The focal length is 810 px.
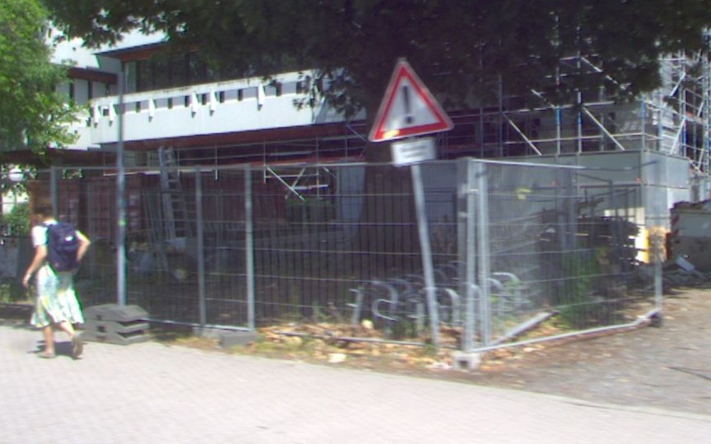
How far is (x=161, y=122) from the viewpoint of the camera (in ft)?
134

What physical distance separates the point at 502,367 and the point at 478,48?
7707 mm

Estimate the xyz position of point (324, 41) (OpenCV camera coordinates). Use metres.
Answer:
(-0.38, -2.21, 10.43)

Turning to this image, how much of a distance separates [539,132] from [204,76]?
18.8 metres

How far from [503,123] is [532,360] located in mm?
21819

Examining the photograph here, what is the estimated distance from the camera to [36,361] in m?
8.53

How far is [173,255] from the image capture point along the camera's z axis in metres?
19.3

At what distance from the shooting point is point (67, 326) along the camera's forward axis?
866 centimetres

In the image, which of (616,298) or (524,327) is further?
(616,298)

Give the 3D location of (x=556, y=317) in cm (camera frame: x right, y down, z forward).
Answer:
(260, 119, 1028)

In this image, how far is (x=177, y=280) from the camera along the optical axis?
662 inches

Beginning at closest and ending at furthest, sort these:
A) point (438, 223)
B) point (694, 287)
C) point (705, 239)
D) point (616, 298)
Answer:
point (616, 298), point (694, 287), point (705, 239), point (438, 223)

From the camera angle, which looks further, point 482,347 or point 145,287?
point 145,287

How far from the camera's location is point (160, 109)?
40.9 meters

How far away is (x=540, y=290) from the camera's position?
1015 cm

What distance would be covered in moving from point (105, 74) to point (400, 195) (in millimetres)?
37476

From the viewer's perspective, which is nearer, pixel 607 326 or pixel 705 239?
pixel 607 326

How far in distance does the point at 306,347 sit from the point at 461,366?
187 centimetres

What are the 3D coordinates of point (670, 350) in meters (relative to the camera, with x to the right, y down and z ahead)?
(3.40, 1.33, 8.48)

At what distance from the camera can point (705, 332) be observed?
31.4 feet

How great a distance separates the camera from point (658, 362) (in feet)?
26.1

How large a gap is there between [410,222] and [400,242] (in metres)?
0.49

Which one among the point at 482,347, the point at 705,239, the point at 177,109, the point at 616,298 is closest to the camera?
the point at 482,347
